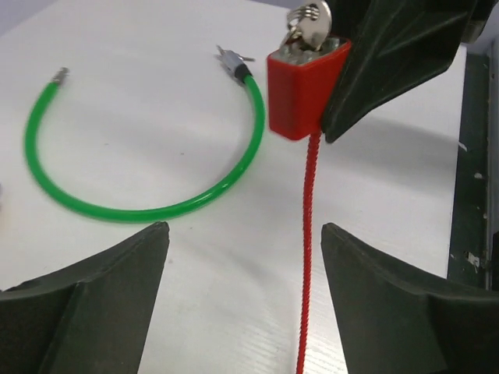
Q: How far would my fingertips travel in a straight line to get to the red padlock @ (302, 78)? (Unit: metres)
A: 0.077
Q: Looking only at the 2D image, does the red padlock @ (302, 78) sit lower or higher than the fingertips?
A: higher
